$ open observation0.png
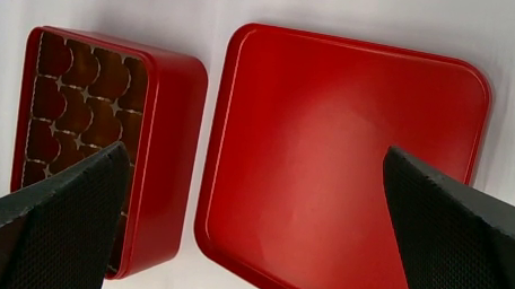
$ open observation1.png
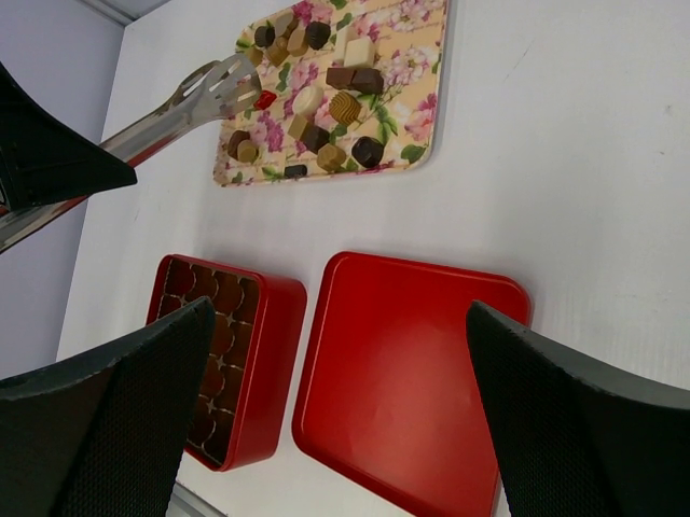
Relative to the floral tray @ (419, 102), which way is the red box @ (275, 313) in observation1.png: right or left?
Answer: left
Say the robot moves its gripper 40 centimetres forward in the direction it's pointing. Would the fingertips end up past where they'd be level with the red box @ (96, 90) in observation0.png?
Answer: yes
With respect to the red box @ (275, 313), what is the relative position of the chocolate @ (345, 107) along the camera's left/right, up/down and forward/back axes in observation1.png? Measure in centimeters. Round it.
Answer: 6 centimetres right, 19 centimetres up and 2 centimetres forward
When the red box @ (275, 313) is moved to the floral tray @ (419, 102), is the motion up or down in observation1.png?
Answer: up
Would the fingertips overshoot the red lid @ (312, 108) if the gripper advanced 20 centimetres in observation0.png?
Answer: yes
